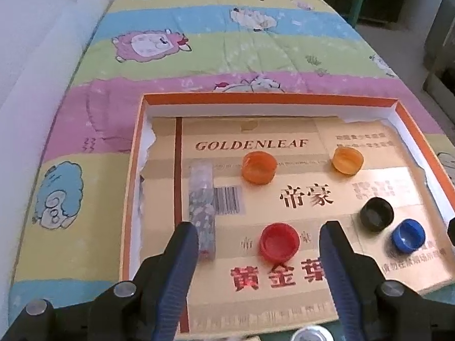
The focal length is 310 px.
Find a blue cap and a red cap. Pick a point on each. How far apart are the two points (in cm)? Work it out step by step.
Blue cap: pixel (409, 236), depth ≈ 25.0 cm
Red cap: pixel (279, 241), depth ≈ 23.4 cm
Gap in the image plane ≈ 11.9 cm
Depth gap = 25.0 − 23.4 = 1.6 cm
Total distance = √(gap in the image plane² + depth gap²) = √(11.9² + 1.6²) = 12.0 cm
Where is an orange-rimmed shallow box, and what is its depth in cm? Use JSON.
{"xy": [240, 294], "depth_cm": 20.8}
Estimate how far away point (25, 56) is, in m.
0.237
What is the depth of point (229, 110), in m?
0.329
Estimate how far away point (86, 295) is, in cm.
18.4
